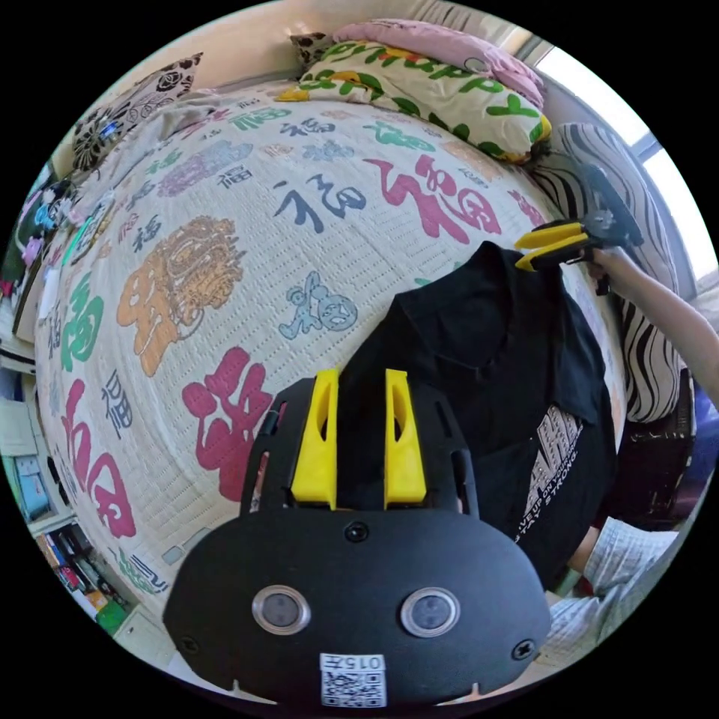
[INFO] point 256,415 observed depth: 169 mm.
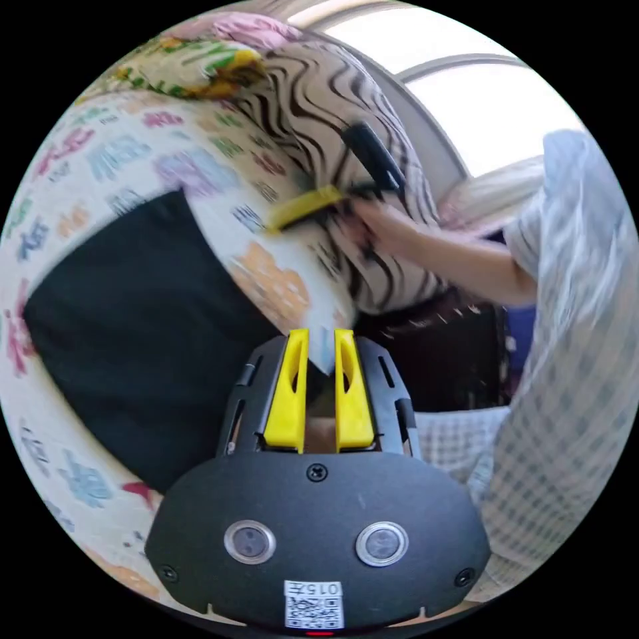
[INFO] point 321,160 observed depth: 359 mm.
